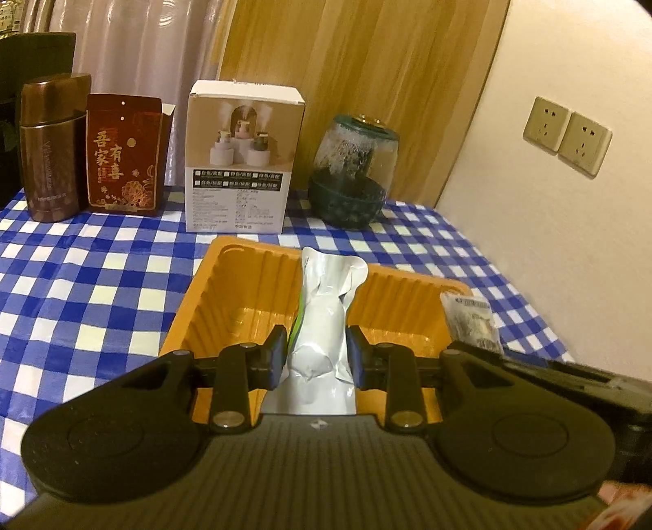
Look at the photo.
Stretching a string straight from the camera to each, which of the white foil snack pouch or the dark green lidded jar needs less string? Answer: the white foil snack pouch
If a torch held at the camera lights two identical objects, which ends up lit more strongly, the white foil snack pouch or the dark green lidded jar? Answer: the white foil snack pouch
